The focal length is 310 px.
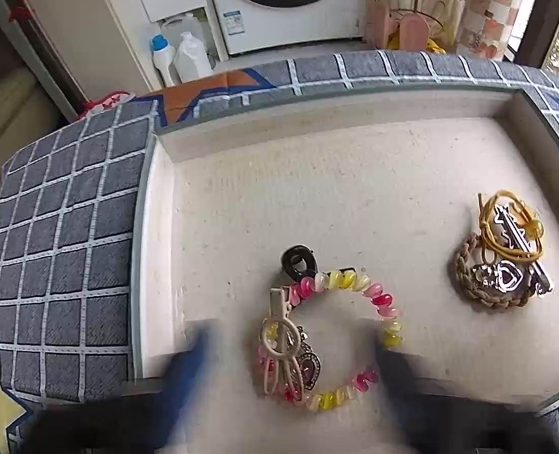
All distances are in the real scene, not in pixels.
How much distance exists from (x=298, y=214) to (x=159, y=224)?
0.285 ft

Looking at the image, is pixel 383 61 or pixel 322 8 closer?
pixel 383 61

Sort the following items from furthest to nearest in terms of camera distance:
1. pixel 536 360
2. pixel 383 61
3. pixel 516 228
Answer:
pixel 383 61 → pixel 516 228 → pixel 536 360

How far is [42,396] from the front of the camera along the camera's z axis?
155mm

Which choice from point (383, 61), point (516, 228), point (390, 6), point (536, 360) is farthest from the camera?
point (390, 6)

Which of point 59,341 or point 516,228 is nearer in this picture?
point 516,228

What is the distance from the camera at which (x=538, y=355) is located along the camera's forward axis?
0.126 metres

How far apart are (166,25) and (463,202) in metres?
1.316

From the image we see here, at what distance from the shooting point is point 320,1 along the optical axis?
98.0 centimetres

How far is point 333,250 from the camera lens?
0.176 metres

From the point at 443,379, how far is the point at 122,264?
0.689 ft

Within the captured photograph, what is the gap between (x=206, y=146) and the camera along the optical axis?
0.215m

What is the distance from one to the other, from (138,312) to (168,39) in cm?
122.5

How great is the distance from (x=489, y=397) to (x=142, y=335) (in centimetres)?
18.8

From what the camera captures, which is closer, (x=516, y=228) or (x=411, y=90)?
(x=516, y=228)

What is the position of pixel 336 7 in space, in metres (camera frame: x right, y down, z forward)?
(0.219, -0.876, 1.009)

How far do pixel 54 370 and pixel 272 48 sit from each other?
138.2 centimetres

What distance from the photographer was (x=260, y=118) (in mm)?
203

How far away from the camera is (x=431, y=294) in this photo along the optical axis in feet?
0.508

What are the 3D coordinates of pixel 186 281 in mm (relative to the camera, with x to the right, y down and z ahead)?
(-56, 32, 180)

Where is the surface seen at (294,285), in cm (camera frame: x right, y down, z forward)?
(0.7, 2.7, 14.5)

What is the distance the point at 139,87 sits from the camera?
0.946 metres

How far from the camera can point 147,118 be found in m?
0.256
